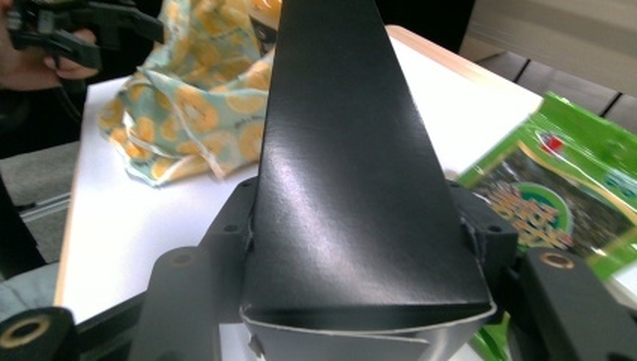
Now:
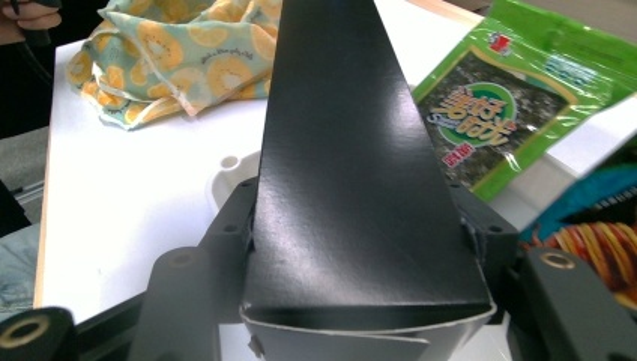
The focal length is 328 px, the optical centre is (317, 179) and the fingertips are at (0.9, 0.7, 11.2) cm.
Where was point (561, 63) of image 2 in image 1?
[624, 180]
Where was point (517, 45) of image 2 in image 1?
[572, 151]
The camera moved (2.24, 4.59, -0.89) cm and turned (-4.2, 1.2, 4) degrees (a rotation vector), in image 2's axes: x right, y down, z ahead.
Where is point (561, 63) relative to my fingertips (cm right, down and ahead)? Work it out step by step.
Match in image 1: (624, 180)
Lens distortion: small
Corrected for the turn = (624, 180) rotated by (4.2, -1.2, -4) degrees = (611, 135)
Disparity in y = 135 - 63 = 72 px
Pixels from centre = 135 - 179 = -44 px
Depth = (focal length * move down - pixels from centre * move ahead) / disparity = (328 * 4.59 - (-44) * (-0.89)) / 72 = (1505.52 - 39.16) / 72 = 1466.36 / 72 = 20.4 cm
Right of the camera ≈ 15.3 cm
Down from the camera ≈ -7.3 cm
Offset = (right, down, depth) - fingertips = (15.3, -7.3, 20.4) - (0.9, 0.7, 11.2) = (14.4, -8.0, 9.2) cm
Is that point where the fingertips would close? no
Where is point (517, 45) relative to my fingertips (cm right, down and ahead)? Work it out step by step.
Match in image 1: (572, 151)
Lens distortion: small
Corrected for the turn = (572, 151) rotated by (4.2, -1.2, -4) degrees = (560, 110)
Disparity in y = 110 - 45 = 65 px
Pixels from centre = 110 - 179 = -69 px
Depth = (focal length * move down - pixels from centre * move ahead) / disparity = (328 * 4.59 - (-69) * (-0.89)) / 65 = (1505.52 - 61.41) / 65 = 1444.11 / 65 = 22.2 cm
Right of the camera ≈ 13.7 cm
Down from the camera ≈ -9.2 cm
Offset = (right, down, depth) - fingertips = (13.7, -9.2, 22.2) - (0.9, 0.7, 11.2) = (12.8, -9.9, 11.0) cm
Is that point where the fingertips would close? no
